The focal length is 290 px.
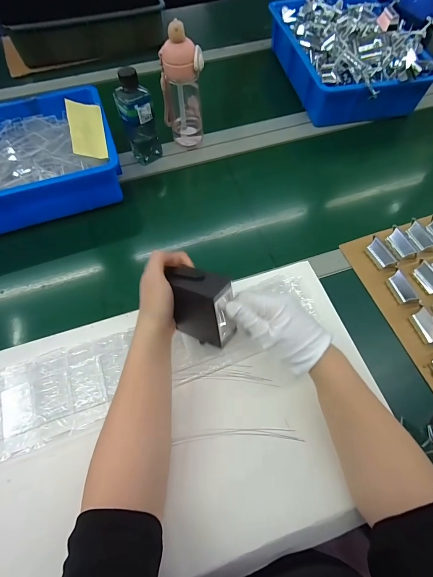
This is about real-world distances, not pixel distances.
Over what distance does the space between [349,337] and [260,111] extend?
0.791 metres

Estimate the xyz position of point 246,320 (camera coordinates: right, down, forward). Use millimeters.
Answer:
(36, 38, 345)

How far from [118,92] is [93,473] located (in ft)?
2.026

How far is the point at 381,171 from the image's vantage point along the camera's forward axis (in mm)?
1063

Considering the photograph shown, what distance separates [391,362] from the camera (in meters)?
0.438

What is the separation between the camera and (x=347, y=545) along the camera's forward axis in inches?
18.16

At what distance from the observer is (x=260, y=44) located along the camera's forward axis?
954mm

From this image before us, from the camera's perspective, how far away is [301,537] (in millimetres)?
368

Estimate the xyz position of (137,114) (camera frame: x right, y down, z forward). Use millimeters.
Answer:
(-149, -326, 552)

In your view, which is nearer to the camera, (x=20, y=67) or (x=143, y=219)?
(x=143, y=219)

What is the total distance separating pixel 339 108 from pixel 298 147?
0.137 metres

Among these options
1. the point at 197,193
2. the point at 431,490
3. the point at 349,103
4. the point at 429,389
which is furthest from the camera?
the point at 197,193

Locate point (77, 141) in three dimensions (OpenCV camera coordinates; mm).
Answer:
(-240, -255, 510)

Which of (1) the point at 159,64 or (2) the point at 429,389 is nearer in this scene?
(2) the point at 429,389

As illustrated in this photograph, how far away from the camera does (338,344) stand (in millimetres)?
451

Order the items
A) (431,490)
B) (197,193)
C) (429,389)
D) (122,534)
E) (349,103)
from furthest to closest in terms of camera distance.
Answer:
(197,193) > (349,103) > (429,389) > (431,490) > (122,534)

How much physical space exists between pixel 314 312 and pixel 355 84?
0.520 m

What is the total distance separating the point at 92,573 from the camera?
0.868 feet

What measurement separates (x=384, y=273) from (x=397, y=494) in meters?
0.317

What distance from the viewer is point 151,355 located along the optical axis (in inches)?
13.72

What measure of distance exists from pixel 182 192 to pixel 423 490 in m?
0.745

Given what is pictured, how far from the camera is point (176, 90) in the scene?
0.591 meters

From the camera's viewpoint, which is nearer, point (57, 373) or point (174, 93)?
point (57, 373)
